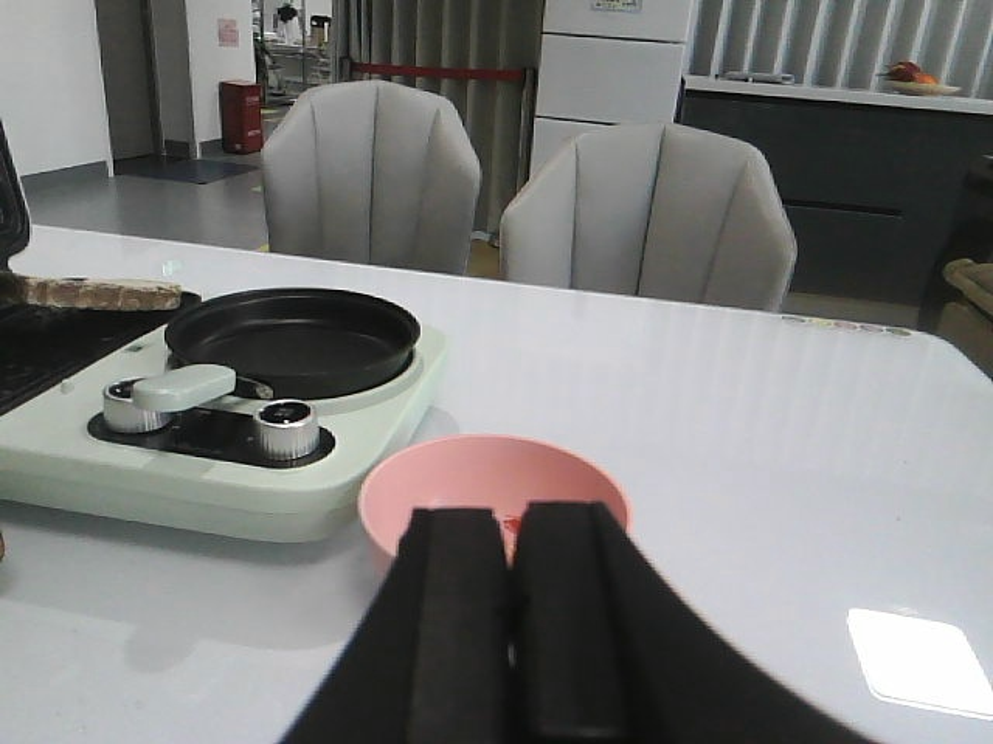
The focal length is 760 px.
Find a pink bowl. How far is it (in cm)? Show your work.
Location: (501, 473)
Edges: (358, 510), (611, 479)
Span in pixels = sqrt((611 - 358)^2 + (510 - 479)^2) = 255 px
True span: about 13.1 cm
Depth = focal length * true span / span in pixels = 760 * 13.1 / 255 = 39.0 cm
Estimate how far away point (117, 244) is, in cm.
93.9
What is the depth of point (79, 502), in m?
0.394
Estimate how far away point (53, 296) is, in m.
0.554
